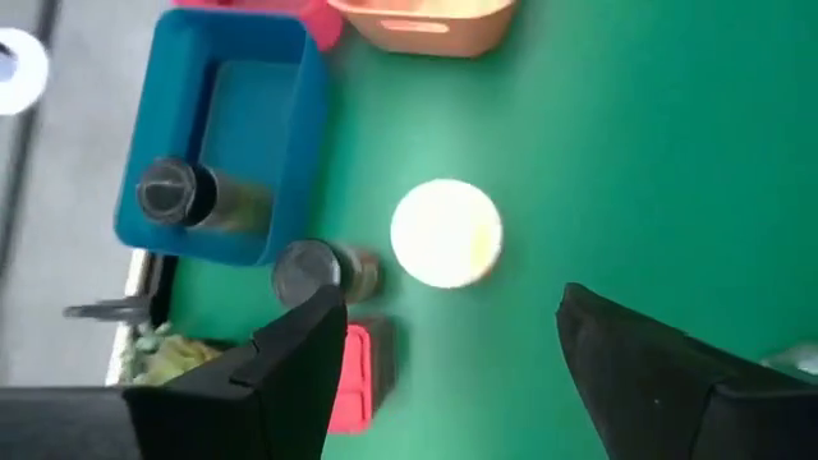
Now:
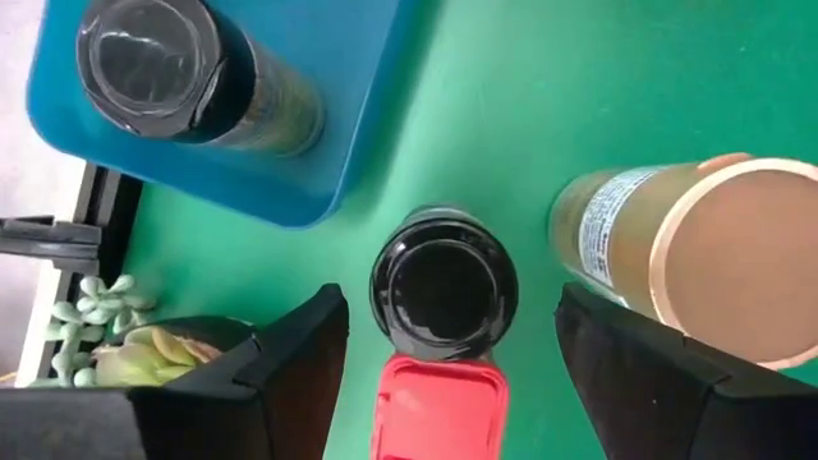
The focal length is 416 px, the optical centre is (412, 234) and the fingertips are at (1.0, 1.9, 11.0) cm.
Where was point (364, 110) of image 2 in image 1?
[279, 198]
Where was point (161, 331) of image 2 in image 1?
[186, 338]
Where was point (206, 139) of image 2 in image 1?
[195, 222]
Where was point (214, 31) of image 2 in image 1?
[193, 174]
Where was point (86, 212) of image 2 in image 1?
[144, 287]
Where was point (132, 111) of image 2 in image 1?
[160, 214]
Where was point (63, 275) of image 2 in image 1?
[129, 328]
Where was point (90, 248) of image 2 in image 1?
[145, 306]
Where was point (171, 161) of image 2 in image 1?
[188, 242]
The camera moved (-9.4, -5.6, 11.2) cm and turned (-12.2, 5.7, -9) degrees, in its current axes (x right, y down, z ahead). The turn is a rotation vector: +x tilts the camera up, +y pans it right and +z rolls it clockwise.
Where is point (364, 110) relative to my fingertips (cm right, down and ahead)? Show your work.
Match in image 1: (279, 198)
Lens distortion: small
With the camera's turn undone = (279, 198) rotated by (12.2, -5.7, 9) degrees = (239, 77)
Shift in x = 239 - 364 = -125 px
Pixels from centre = 239 - 412 = -173 px
Depth = (focal length × move right - pixels from centre × move ahead) / shift = (416 × (-9.4) - (-173) × 11.2) / (-125) = (-3910.4 - (-1937.6)) / (-125) = -1972.8 / (-125) = 15.8 cm
Right of the camera = (x - centre x) × depth / focal length = (364 - 412) × 15.8 / 416 = -1.8 cm
Down from the camera = (y - centre y) × depth / focal length = (110 - 234) × 15.8 / 416 = -4.7 cm
From the fingertips = (right, down, depth) - fingertips = (-1.8, -4.7, 15.8) - (1.0, 1.9, 11.0) = (-2.8, -6.6, 4.8) cm
Between the fingers? no
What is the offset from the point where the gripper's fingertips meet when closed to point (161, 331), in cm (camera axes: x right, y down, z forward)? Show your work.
Match in image 1: (186, 338)
Lens distortion: small
With the camera's turn undone = (186, 338) rotated by (12.2, -5.7, 9) degrees = (128, 210)
Shift in y = 210 - 331 = -121 px
Pixels from centre = 210 - 234 = -24 px
Depth = (focal length × move down - pixels from centre × move ahead) / shift = (416 × (-5.6) - (-24) × 11.2) / (-121) = (-2329.6 - (-268.8)) / (-121) = -2060.8 / (-121) = 17.0 cm
Right of the camera = (x - centre x) × depth / focal length = (161 - 412) × 17.0 / 416 = -10.3 cm
Down from the camera = (y - centre y) × depth / focal length = (331 - 234) × 17.0 / 416 = 4.0 cm
From the fingertips = (right, down, depth) - fingertips = (-10.3, 4.0, 17.0) - (1.0, 1.9, 11.0) = (-11.3, 2.1, 6.0) cm
Between the fingers? no
